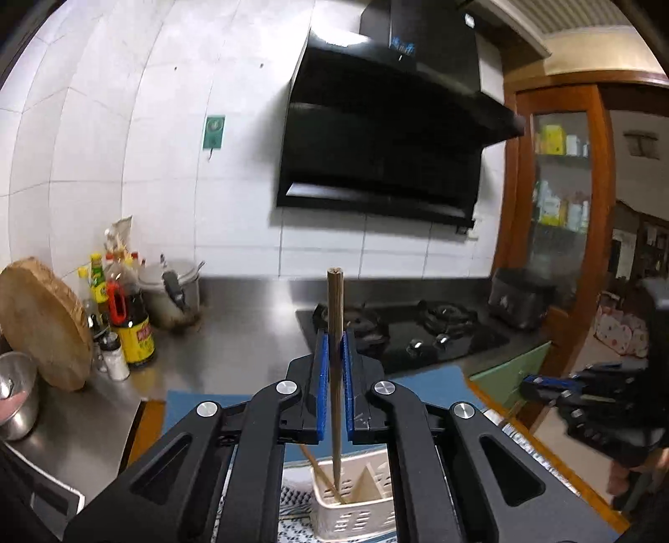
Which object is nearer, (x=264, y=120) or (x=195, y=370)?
(x=195, y=370)

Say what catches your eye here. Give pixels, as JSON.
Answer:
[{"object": "white slotted caddy", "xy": [355, 507]}, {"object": "round wooden block", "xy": [42, 322]}, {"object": "wooden chopstick", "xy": [335, 376]}]

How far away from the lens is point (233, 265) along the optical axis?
906mm

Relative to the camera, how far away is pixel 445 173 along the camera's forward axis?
969 mm

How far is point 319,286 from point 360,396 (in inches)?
36.78

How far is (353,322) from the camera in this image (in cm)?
82.3

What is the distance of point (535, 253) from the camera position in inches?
42.92

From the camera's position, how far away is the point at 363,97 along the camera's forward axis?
721 millimetres

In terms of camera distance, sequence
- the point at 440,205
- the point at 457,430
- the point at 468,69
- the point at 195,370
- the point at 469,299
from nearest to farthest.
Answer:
the point at 457,430 < the point at 195,370 < the point at 468,69 < the point at 440,205 < the point at 469,299

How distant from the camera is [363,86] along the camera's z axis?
2.161 feet

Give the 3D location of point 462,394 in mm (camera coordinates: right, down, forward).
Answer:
(292, 291, 505)

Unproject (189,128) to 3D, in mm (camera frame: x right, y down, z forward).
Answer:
(-532, -509, 713)

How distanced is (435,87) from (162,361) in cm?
111.9

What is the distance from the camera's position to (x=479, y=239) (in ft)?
4.051

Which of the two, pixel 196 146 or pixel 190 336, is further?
pixel 196 146

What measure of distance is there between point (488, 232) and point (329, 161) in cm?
97.2

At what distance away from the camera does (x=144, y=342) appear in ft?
1.633

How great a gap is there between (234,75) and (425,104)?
0.704 m
